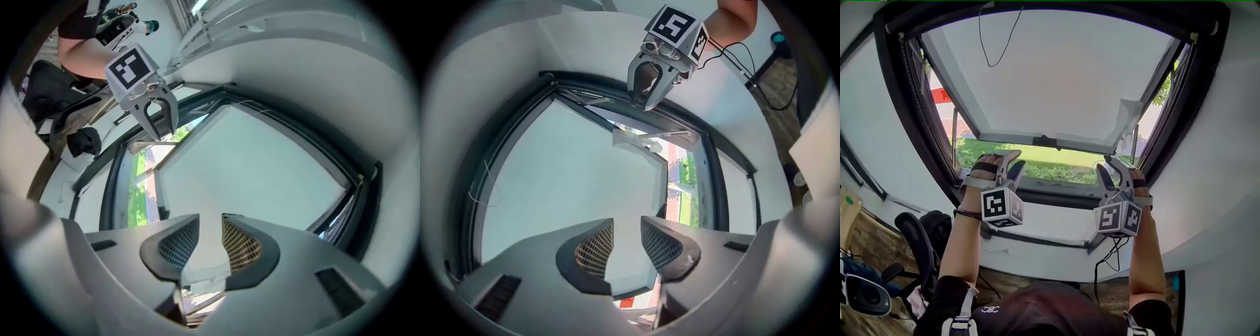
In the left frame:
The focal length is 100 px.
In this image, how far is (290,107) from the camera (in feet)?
0.929

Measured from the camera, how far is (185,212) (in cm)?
47.0

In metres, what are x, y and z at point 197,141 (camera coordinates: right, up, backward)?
(-0.083, 0.160, -0.642)

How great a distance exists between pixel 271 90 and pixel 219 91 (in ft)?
1.056

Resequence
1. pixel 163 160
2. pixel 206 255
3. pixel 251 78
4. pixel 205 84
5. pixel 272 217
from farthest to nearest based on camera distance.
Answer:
pixel 205 84
pixel 163 160
pixel 251 78
pixel 206 255
pixel 272 217

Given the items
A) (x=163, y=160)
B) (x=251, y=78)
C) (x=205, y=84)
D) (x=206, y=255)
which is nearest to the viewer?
(x=206, y=255)

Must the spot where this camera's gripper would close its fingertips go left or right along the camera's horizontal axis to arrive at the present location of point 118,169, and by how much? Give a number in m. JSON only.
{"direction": "left", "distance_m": 0.450}

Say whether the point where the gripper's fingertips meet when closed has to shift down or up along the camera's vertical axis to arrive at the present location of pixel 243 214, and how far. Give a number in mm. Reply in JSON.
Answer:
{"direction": "down", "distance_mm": 130}

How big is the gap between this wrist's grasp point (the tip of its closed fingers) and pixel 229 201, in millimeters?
310

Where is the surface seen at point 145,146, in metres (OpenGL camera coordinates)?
(-0.449, 0.132, -0.615)

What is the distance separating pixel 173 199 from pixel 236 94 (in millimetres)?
706

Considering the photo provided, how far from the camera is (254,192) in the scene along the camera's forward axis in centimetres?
35.4

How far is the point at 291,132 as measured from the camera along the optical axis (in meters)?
0.303

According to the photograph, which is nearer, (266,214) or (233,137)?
(266,214)

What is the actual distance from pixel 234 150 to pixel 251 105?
23.2 cm

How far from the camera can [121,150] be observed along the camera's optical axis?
0.477 m

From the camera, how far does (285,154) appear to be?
34.6cm

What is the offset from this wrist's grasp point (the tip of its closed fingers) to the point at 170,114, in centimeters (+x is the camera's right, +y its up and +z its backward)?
(-8.4, 17.3, -9.9)

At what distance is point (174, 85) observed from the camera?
5.234 feet

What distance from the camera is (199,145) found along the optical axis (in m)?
0.615

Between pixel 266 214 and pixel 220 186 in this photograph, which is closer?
pixel 266 214

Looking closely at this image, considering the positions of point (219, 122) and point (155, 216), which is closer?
point (155, 216)

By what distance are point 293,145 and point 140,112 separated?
1.706 feet

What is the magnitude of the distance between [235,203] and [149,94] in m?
0.427

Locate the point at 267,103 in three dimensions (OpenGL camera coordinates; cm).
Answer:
(24.4, 26.5, -34.6)

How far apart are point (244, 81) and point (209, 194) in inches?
27.61

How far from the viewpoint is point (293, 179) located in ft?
0.979
